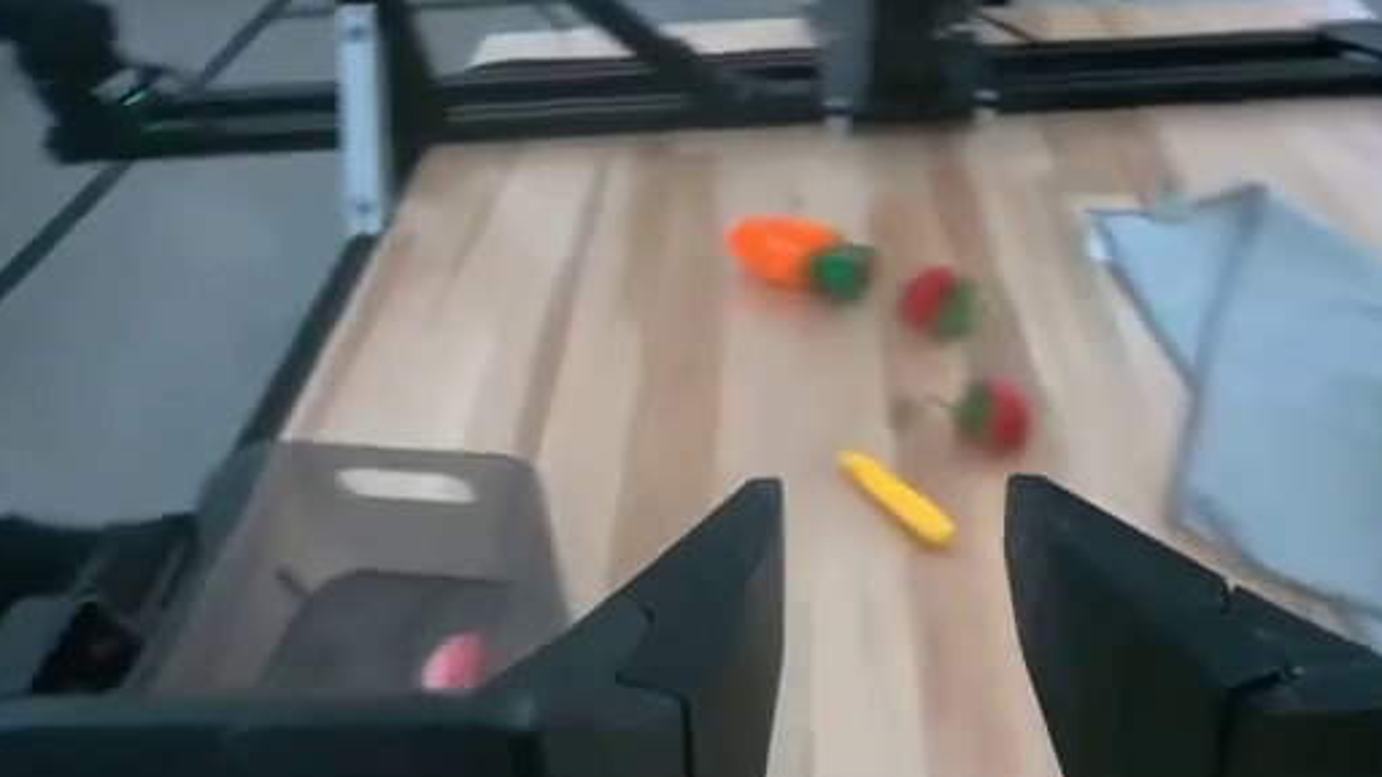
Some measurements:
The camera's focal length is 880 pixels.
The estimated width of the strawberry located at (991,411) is 3.7 centimetres.
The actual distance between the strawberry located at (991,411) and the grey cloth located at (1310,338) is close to 19.3 centimetres.
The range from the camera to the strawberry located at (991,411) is 41.7 centimetres.
